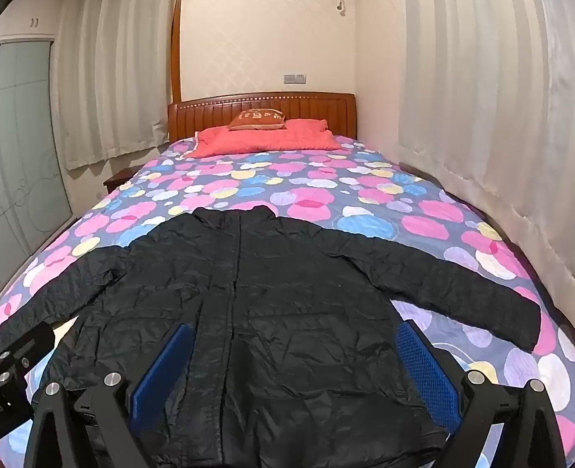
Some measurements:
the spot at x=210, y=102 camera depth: 169.7 centimetres
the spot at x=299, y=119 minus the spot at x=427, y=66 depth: 96.0 centimetres
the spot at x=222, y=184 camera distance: 92.6 centimetres
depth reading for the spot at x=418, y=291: 36.7 centimetres
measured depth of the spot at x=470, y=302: 33.6 centimetres
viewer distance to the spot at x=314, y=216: 65.9 centimetres
